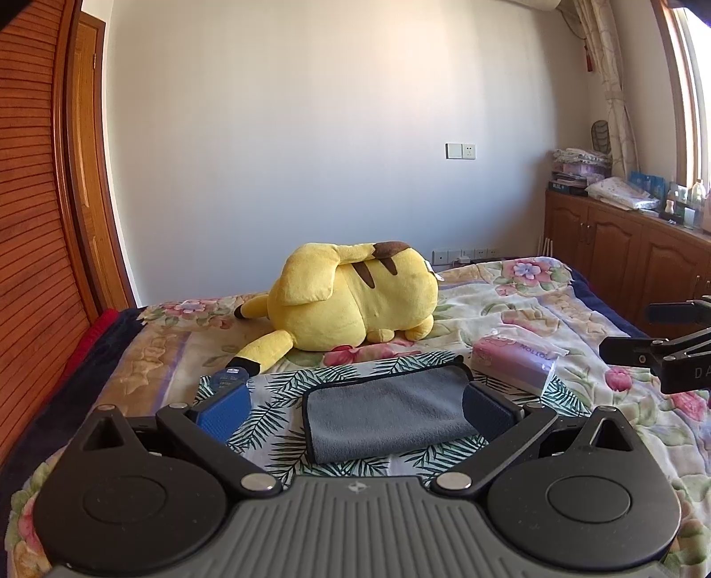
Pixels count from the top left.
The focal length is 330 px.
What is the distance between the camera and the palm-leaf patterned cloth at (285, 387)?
Approx. 572 millimetres
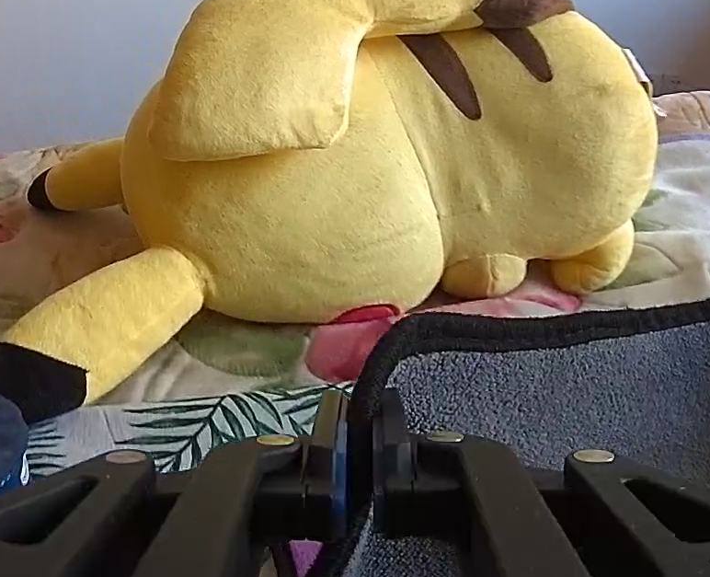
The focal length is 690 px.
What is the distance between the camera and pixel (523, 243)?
Approx. 458 millimetres
